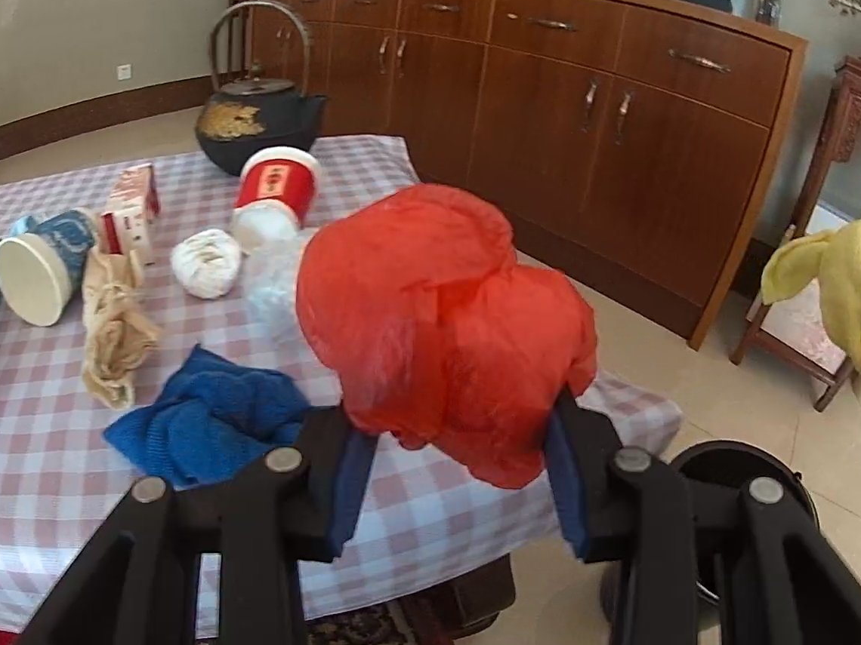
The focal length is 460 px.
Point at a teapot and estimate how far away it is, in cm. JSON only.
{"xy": [257, 119], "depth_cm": 42.4}
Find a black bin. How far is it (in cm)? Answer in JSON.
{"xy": [732, 462], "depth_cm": 47.9}
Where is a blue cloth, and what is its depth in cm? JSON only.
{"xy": [212, 413], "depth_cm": 16.6}
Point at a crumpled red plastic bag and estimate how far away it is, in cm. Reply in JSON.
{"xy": [446, 323], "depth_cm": 9.3}
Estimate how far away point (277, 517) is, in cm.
6.1
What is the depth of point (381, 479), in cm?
19.2
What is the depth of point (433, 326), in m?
0.091
